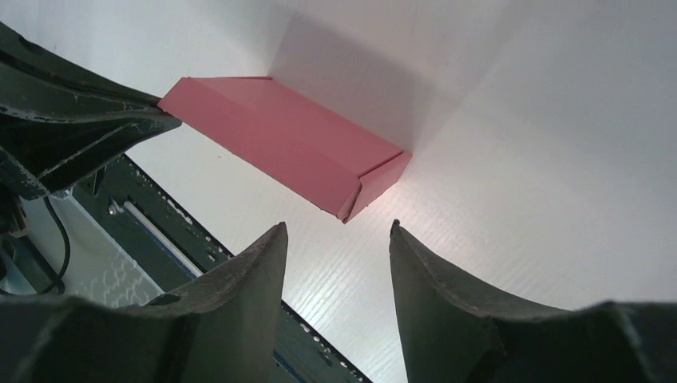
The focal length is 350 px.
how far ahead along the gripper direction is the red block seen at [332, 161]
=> 1.4 inches forward.
